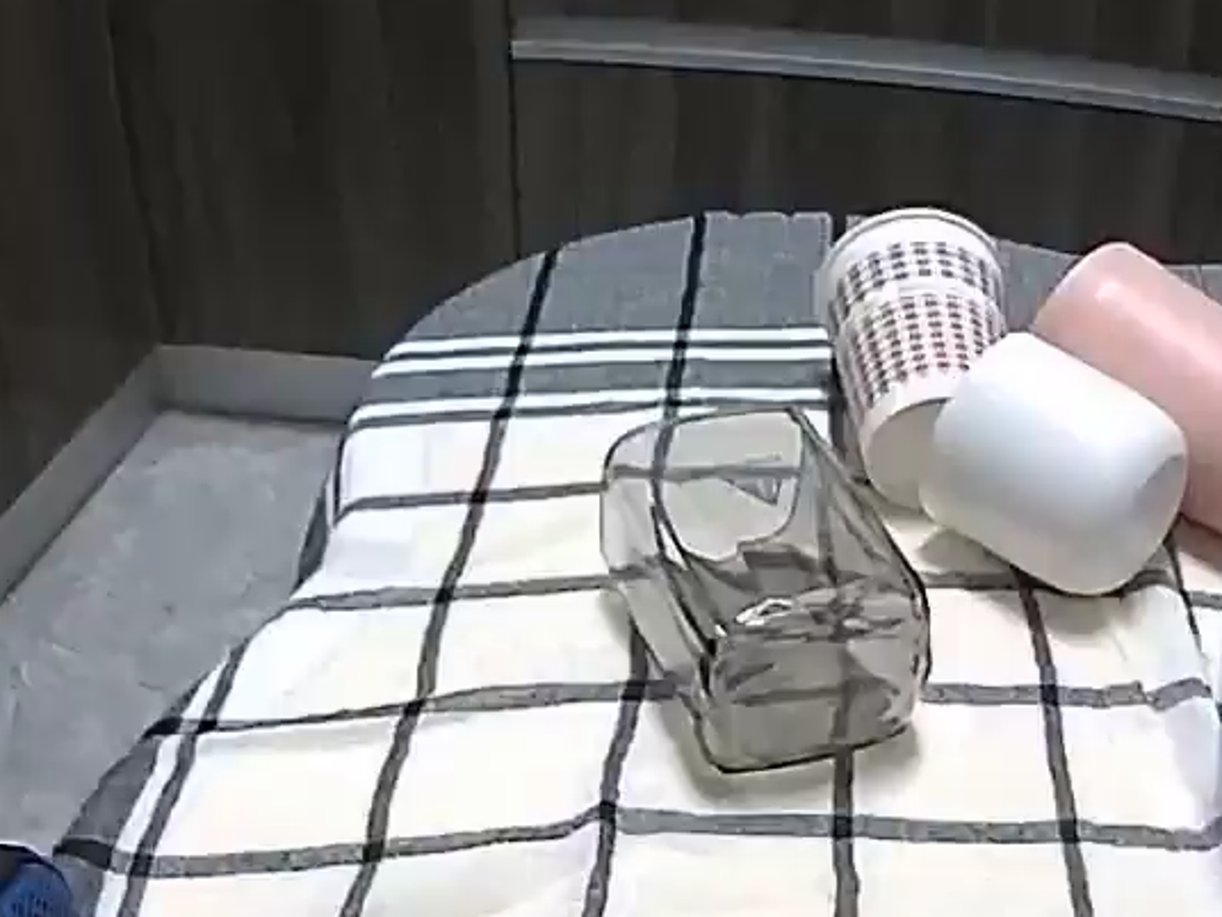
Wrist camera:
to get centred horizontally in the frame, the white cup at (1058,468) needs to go left.
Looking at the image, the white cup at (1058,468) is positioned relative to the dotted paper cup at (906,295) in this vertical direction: down.
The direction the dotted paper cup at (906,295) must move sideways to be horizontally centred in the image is left.
